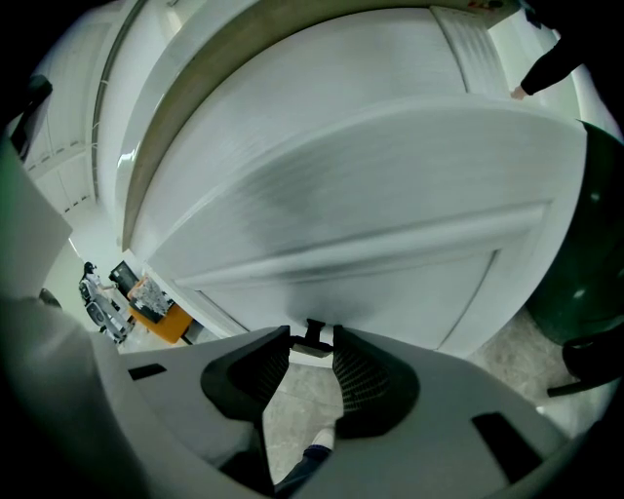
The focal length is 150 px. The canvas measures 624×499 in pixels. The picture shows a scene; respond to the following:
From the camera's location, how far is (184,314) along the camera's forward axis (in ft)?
2.541

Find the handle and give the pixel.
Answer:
[310,347]

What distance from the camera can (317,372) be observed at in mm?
486

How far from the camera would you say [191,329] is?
877 mm
